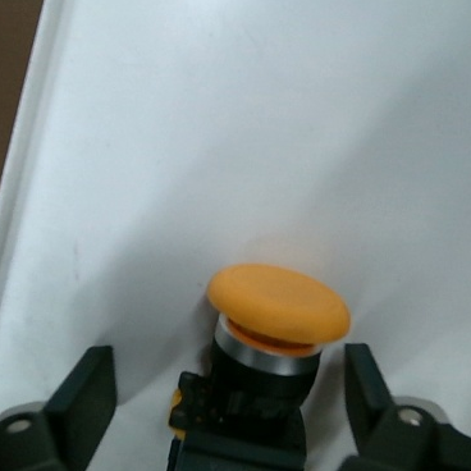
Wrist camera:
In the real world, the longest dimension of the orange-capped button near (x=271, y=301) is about 42 millimeters.
